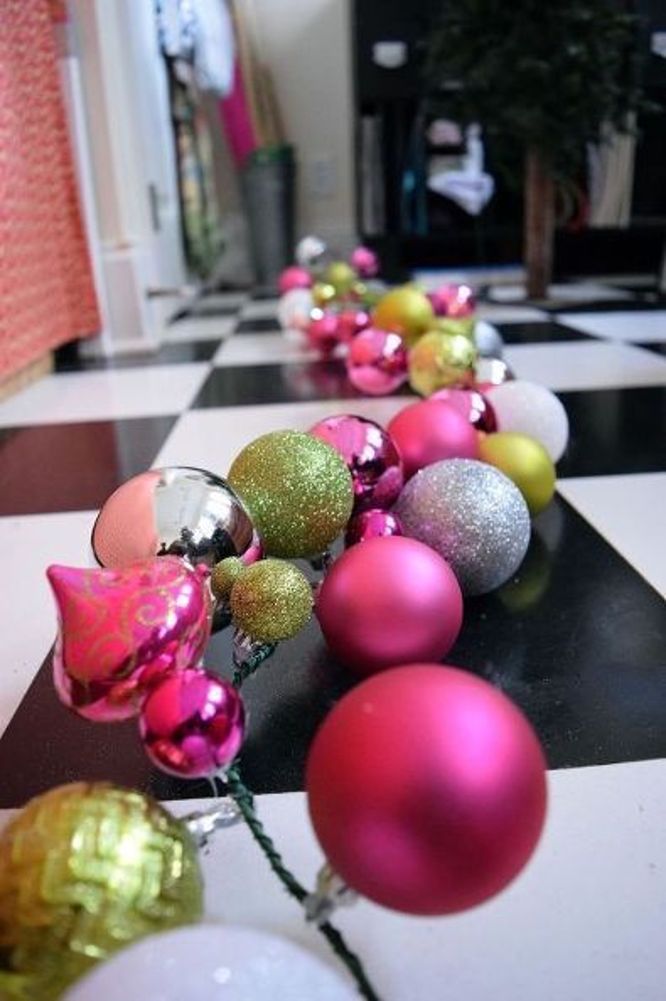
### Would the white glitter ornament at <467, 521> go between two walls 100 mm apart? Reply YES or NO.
YES

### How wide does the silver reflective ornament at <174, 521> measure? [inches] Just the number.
3

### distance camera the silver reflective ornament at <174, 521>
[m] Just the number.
0.63

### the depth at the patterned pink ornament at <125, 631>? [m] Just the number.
0.53

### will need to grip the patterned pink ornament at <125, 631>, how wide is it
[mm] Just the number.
84

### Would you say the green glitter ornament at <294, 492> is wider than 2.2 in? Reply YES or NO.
YES

